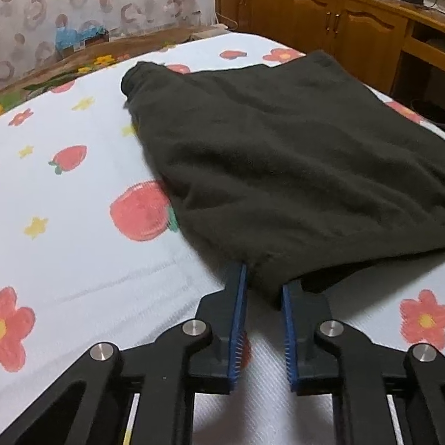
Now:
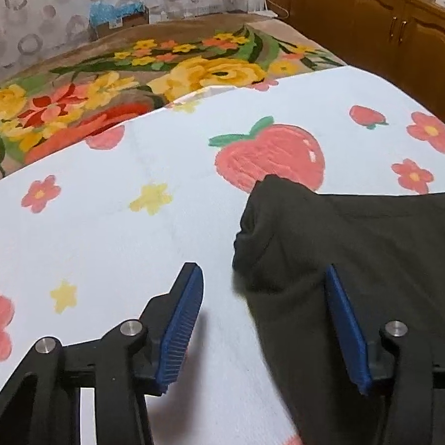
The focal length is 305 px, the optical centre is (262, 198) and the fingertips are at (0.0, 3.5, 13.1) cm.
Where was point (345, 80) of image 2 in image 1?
[226, 38]
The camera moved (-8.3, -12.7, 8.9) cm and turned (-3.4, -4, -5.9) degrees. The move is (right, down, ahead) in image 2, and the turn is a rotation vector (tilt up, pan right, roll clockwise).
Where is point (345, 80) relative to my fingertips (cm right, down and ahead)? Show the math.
In image 1: (226, 38)
Lens distortion: too large to triangulate
Estimated depth ≈ 28.5 cm
Right of the camera ≈ 8.4 cm
Down from the camera ≈ -12.1 cm
Offset = (right, down, depth) − fingertips = (8.4, -12.1, 28.5) − (0.0, 3.5, 13.1) = (8.4, -15.6, 15.4) cm
Between the fingers? no
